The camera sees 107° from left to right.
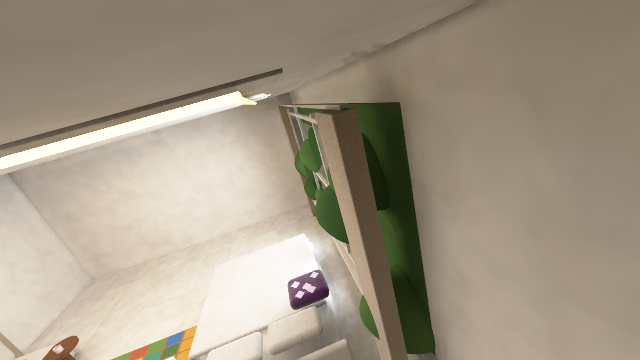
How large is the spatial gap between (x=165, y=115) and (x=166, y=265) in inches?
248.68

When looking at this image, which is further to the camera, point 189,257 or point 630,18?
point 189,257

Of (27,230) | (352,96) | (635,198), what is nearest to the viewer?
(635,198)

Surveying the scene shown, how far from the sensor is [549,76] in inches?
24.23

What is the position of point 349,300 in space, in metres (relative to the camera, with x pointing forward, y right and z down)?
(3.561, 0.443, 1.809)

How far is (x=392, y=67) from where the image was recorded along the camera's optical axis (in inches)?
50.34

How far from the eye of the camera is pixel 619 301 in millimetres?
630

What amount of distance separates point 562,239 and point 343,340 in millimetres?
2326

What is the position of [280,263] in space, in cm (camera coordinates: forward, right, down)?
(397.9, -66.3, 140.1)

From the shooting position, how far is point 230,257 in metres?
5.485

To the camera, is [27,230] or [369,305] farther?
[27,230]

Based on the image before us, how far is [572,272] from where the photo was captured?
2.372 ft

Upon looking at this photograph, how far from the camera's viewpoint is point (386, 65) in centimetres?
132.8

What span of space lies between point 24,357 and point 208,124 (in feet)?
16.209

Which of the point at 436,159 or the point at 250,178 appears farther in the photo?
the point at 250,178

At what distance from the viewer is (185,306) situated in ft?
14.392

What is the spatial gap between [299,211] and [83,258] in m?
5.574

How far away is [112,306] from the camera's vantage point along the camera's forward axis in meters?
4.975

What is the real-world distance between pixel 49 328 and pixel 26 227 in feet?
7.219

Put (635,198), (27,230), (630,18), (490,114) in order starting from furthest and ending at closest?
(27,230), (490,114), (635,198), (630,18)

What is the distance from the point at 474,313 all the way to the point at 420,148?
0.952 meters

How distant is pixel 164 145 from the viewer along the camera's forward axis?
567.5cm

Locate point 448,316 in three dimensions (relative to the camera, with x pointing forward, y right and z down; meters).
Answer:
(1.609, 0.872, 0.926)
